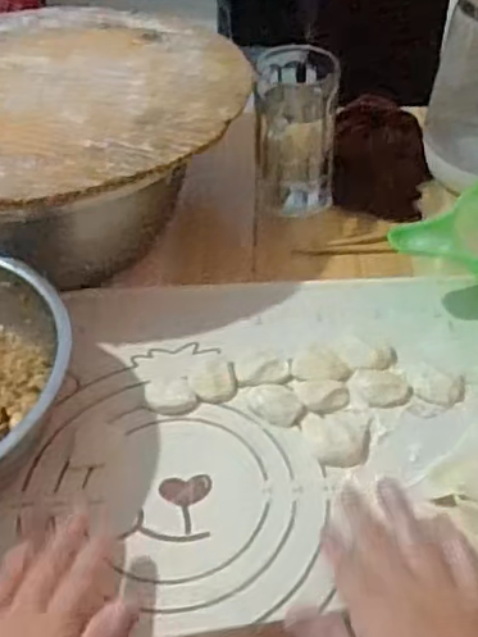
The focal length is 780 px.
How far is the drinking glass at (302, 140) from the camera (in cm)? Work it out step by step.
Opposite edges: (297, 44), (297, 217)
Actual size: about 15.8 cm
Apparent size = 217 - 44 = 173 px
Distance = focal length * actual size / apparent size = 780 * 15.8 / 173 = 71.2 cm
